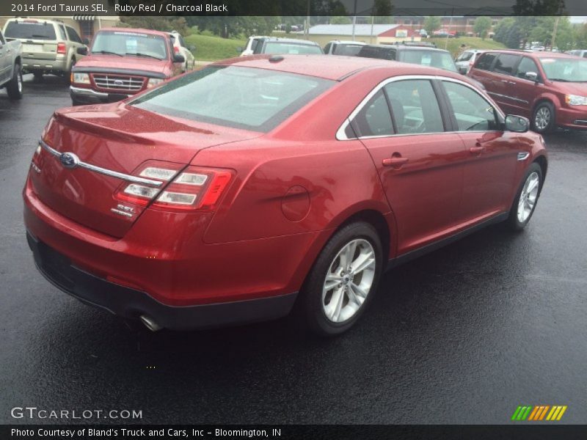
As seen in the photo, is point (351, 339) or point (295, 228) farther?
point (351, 339)

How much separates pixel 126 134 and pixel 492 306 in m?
2.84

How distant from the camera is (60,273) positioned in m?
3.17

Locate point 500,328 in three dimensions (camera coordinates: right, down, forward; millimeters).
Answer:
(1387, 724, 3932)

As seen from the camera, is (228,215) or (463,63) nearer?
(228,215)

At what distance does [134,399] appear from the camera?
2.93 meters

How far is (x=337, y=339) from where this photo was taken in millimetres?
3662

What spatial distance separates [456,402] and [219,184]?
1679mm

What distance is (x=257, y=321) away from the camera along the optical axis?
125 inches

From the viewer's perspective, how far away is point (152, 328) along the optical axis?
2943 mm

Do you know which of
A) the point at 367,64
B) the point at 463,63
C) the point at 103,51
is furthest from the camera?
the point at 463,63

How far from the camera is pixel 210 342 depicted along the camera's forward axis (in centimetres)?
350

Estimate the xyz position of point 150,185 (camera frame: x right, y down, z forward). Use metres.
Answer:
(-0.68, -0.17, 2.79)

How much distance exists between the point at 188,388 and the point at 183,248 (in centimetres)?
80

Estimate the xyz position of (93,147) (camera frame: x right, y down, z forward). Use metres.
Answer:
(-1.03, -0.37, 3.02)

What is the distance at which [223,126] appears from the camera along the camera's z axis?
3.34 meters

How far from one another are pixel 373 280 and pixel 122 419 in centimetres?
179

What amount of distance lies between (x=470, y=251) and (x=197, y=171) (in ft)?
11.0

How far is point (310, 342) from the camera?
3.58 metres

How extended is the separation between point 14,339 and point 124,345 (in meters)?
0.63

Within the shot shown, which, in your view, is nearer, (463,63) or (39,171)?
(39,171)

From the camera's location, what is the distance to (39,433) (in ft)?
8.78

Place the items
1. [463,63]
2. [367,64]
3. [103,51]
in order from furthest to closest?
1. [463,63]
2. [103,51]
3. [367,64]
